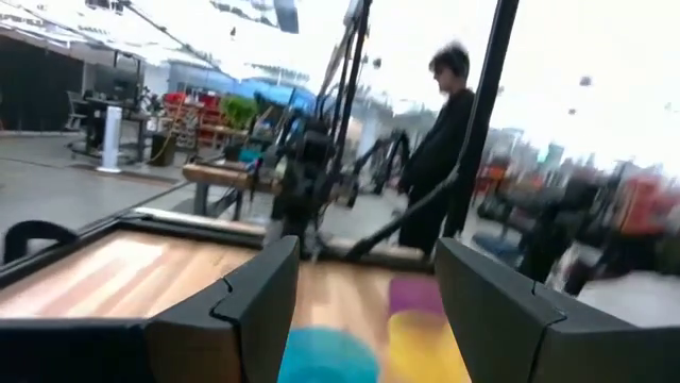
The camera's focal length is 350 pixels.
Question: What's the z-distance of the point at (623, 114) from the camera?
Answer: Somewhere near 4.010 meters.

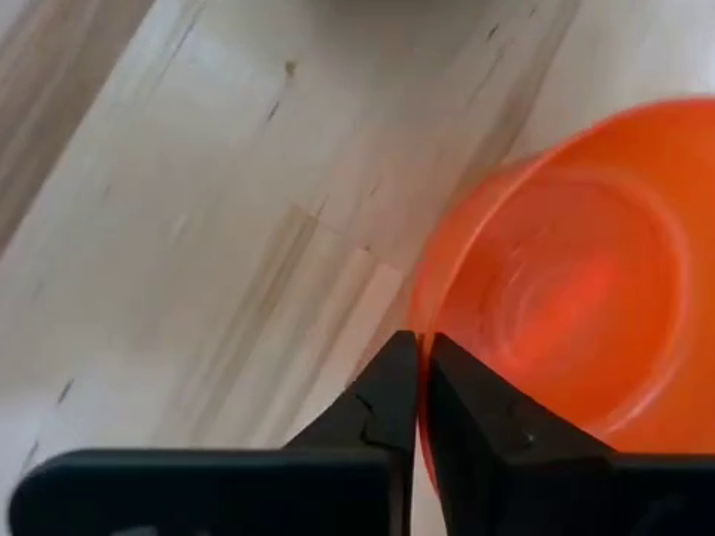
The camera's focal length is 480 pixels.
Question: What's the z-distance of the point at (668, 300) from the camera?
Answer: Somewhere near 0.152 meters.

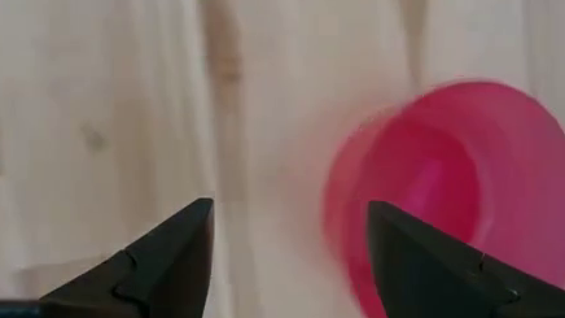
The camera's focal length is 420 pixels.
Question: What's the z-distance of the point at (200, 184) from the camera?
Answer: Somewhere near 0.189 meters.

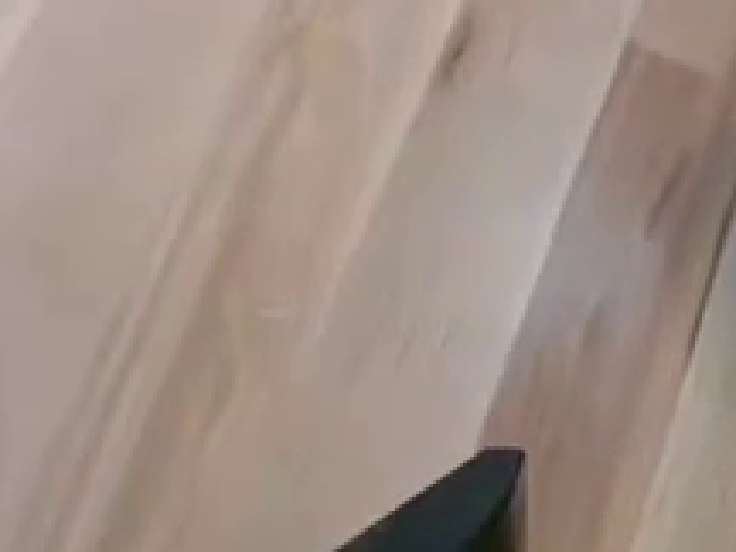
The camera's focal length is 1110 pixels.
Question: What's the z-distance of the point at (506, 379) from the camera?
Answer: Somewhere near 0.272 meters.

